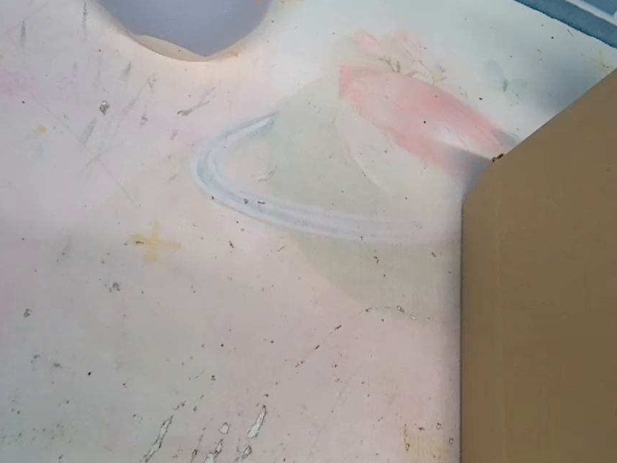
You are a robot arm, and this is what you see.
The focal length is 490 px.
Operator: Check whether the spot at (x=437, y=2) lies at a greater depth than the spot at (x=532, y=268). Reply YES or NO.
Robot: YES
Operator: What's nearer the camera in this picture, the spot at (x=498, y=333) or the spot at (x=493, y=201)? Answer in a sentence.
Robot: The spot at (x=498, y=333) and the spot at (x=493, y=201) differ in depth, and the closer of them is the spot at (x=498, y=333).
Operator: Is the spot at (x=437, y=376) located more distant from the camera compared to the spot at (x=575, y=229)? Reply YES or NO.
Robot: YES
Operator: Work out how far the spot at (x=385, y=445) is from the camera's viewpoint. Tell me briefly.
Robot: The spot at (x=385, y=445) is at a depth of 25.7 cm.
